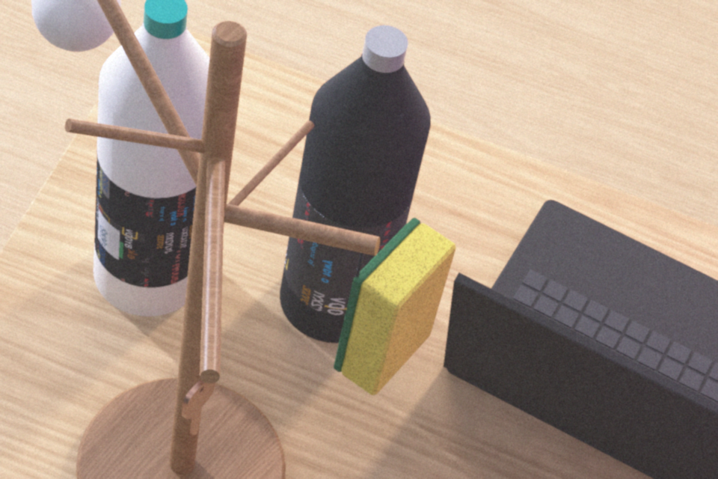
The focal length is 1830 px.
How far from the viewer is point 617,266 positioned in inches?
61.29

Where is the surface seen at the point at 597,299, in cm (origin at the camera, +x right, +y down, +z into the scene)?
(19.9, 5.0, 153.3)

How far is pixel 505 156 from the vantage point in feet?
5.348

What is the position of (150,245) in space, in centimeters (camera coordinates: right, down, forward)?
(-15.9, 0.5, 140.2)

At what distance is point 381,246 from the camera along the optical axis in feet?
4.565

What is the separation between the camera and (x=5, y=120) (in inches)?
103.20

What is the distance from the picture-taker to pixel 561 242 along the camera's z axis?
1.564 metres

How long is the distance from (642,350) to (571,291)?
7.7cm

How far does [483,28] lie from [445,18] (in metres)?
0.062

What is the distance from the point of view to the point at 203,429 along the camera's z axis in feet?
4.610

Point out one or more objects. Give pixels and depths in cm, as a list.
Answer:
- sponge (393, 305): 113.4 cm
- bottle (354, 177): 131.8 cm

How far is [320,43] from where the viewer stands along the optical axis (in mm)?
2793

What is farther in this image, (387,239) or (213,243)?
(387,239)

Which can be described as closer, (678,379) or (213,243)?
(213,243)

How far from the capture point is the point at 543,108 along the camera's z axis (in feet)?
9.099

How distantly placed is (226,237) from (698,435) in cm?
44.0

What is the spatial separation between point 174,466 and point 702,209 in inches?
58.48

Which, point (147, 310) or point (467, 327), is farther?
point (147, 310)
